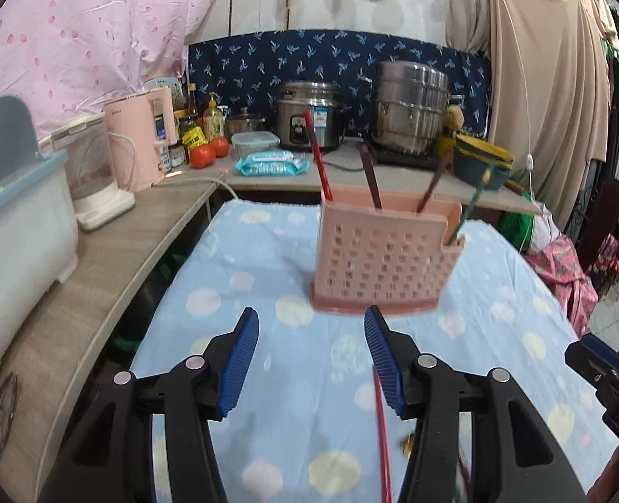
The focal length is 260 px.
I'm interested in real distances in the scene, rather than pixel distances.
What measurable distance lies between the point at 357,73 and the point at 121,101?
944 mm

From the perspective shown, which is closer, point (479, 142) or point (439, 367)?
point (439, 367)

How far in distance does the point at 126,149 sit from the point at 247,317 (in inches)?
23.02

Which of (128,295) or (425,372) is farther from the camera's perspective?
(128,295)

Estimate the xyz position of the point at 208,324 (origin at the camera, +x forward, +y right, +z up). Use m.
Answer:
(0.296, -0.124, -0.091)

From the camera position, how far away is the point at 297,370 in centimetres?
26.0

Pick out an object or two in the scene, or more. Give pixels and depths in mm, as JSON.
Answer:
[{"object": "blue spotted cloth", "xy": [242, 274], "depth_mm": 373}, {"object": "loose red chopstick", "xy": [382, 447], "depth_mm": 188}, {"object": "pink perforated utensil caddy", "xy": [384, 257], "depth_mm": 284}]

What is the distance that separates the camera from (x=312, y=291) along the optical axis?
0.356 metres

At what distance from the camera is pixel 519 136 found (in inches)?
33.90

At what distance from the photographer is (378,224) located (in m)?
0.257

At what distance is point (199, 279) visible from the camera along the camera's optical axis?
359mm

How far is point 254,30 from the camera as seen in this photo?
891 mm

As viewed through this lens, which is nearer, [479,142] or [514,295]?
[514,295]

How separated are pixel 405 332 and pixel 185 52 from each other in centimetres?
136.8

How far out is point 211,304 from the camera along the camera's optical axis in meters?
0.321

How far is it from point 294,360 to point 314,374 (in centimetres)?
2.8

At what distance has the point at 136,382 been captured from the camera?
0.065 m

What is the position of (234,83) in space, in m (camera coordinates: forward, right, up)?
(0.990, -0.348, 0.774)
